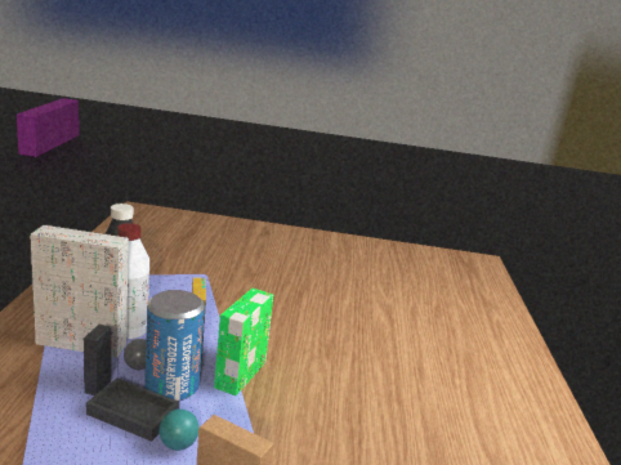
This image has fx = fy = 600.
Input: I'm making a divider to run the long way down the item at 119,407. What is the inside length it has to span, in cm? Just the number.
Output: 8
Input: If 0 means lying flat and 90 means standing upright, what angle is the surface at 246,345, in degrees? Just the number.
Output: 90
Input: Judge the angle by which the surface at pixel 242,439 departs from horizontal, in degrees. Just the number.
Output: 1
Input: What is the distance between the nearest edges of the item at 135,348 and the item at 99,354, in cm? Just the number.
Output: 2
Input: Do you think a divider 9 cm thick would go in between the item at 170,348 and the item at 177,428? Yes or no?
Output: No.
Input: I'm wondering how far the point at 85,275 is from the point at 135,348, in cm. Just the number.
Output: 11
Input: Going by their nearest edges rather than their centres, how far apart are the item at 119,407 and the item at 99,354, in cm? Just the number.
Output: 1
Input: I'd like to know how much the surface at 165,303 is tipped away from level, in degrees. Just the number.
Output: 0
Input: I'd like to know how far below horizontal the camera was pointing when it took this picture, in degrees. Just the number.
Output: 22
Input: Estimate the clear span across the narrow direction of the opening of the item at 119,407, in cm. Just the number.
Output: 5
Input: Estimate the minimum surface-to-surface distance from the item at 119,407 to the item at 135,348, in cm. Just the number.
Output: 3
